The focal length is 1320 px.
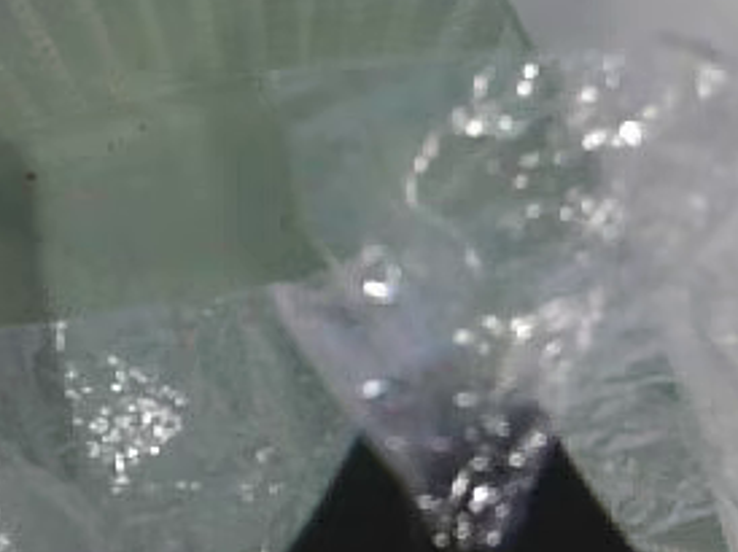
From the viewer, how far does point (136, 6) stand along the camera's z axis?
259mm

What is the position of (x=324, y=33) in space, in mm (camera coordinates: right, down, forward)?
(-10, -51, 277)

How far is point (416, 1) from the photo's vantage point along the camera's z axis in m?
0.247

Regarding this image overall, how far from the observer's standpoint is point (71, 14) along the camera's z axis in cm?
25.6

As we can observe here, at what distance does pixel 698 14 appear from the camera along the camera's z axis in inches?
11.84

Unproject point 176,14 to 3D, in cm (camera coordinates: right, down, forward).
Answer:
(-3.9, -5.3, 26.6)

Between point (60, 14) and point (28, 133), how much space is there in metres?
0.042

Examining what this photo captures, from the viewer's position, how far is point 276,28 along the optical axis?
277 millimetres

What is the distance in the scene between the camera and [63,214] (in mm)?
290

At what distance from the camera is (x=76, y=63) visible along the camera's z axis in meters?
0.274

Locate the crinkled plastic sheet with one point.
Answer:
[720,284]

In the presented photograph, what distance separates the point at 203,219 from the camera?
0.292m
